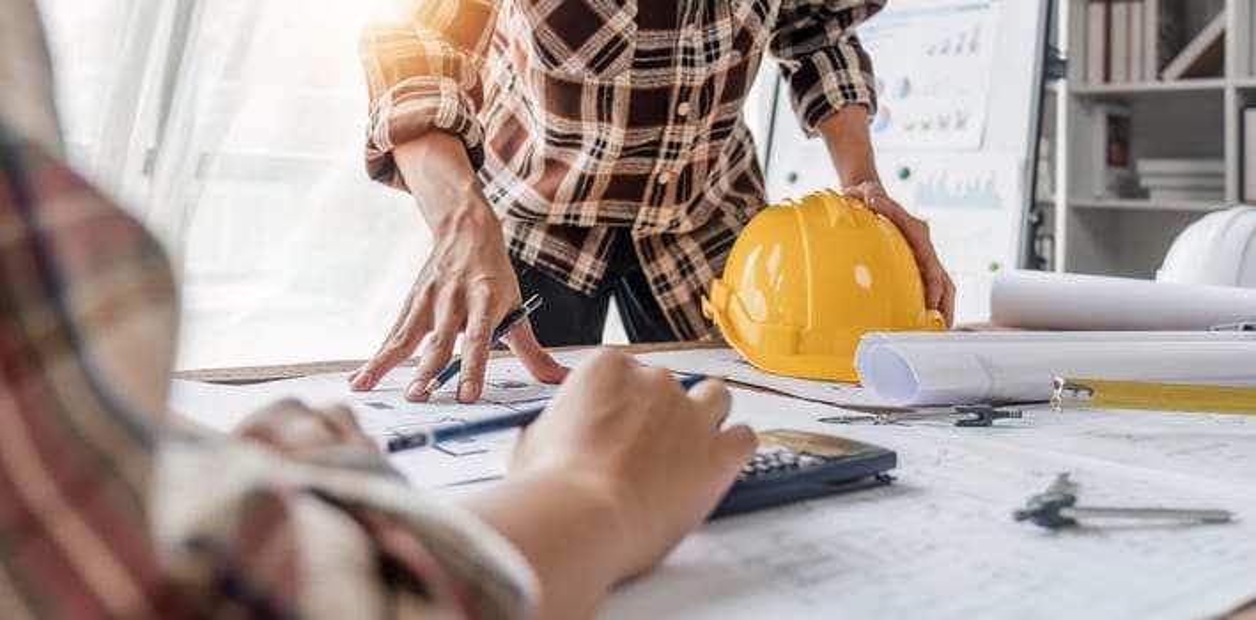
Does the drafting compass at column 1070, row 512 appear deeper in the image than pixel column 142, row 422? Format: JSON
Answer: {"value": true}
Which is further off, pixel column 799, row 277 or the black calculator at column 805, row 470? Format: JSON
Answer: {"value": "pixel column 799, row 277"}
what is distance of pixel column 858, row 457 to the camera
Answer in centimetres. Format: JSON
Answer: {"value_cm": 111}
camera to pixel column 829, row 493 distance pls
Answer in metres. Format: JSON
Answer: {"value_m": 1.09}
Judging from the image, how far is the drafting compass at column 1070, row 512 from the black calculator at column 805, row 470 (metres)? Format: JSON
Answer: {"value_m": 0.16}
